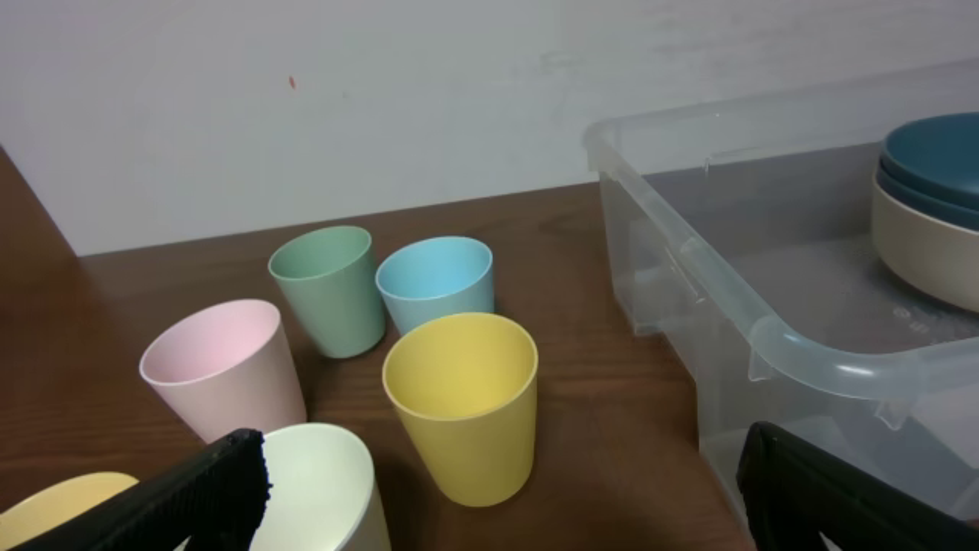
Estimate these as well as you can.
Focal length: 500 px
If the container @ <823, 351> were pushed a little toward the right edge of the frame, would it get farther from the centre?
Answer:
yes
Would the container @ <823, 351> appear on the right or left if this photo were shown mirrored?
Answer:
left
